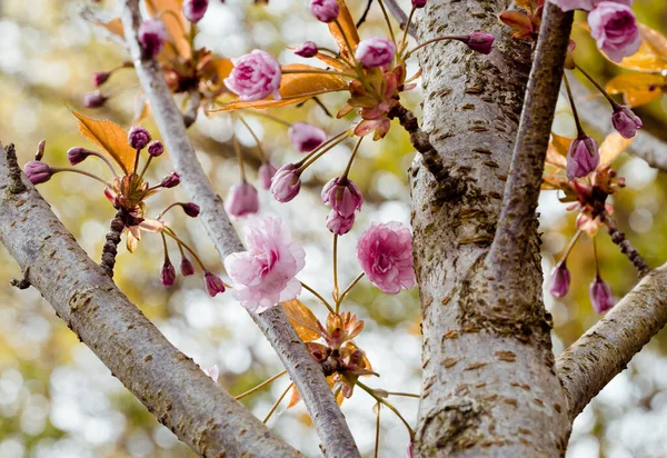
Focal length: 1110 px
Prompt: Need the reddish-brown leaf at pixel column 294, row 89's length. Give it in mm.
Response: Around 62mm

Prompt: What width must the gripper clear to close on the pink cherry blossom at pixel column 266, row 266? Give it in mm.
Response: Around 46mm

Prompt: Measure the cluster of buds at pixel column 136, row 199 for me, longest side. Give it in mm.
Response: Around 105mm

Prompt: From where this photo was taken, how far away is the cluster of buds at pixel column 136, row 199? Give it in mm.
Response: Around 564mm

